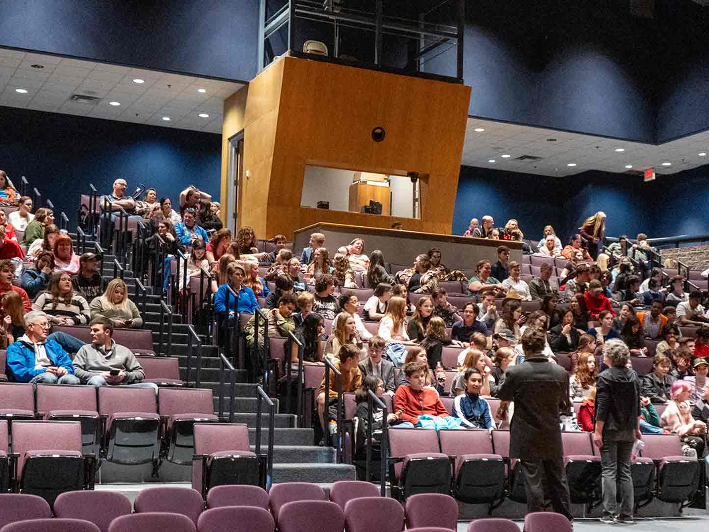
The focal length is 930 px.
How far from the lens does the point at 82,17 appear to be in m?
14.4

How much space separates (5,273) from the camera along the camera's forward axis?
7839mm

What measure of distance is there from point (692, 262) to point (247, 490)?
15495 mm

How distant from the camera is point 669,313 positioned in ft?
41.8

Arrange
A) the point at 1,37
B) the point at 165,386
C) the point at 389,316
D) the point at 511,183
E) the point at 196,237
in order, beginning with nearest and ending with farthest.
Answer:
the point at 165,386, the point at 389,316, the point at 196,237, the point at 1,37, the point at 511,183

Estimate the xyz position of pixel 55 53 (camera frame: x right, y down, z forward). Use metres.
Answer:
(-4.55, -3.23, 14.23)

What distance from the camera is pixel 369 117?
592 inches

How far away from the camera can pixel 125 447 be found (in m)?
6.67

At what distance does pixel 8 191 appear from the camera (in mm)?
13162

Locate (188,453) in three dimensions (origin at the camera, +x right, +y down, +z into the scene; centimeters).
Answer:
(-123, 139, 689)

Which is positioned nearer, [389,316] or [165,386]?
[165,386]

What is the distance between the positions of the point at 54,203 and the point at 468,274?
8357 mm

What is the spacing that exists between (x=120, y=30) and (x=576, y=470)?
1062 centimetres

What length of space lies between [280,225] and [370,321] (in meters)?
5.23

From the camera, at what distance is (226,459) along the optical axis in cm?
628

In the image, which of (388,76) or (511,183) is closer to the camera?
(388,76)

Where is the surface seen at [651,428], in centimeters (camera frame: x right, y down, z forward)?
(270, 148, 839)

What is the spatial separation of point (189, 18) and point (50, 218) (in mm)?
5430

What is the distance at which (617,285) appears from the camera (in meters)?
13.3

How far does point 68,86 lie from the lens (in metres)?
16.0

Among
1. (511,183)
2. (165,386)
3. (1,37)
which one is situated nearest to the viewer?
(165,386)

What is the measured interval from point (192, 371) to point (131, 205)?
16.2 feet

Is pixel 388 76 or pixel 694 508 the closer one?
pixel 694 508
